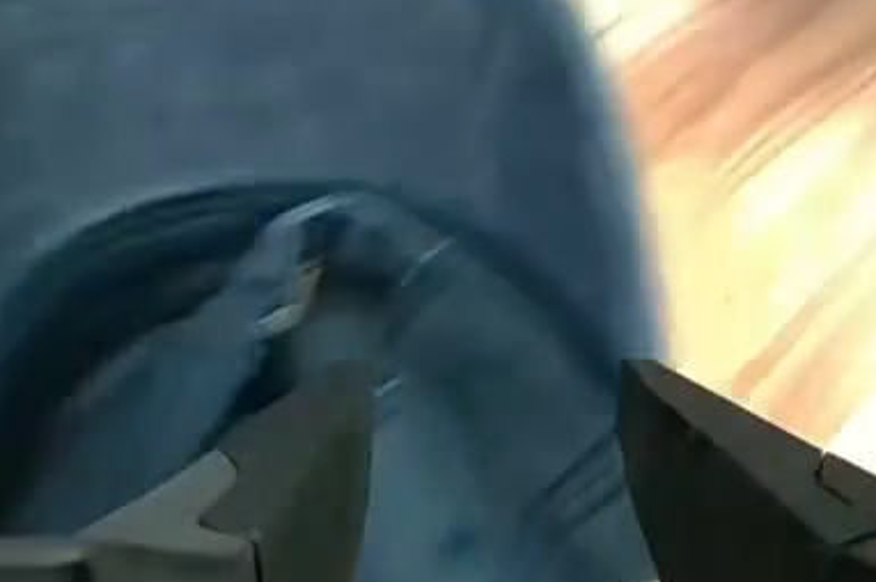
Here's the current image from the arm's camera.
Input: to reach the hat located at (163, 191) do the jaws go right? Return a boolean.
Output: false
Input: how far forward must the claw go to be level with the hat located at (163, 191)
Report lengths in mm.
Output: Around 64 mm to go.
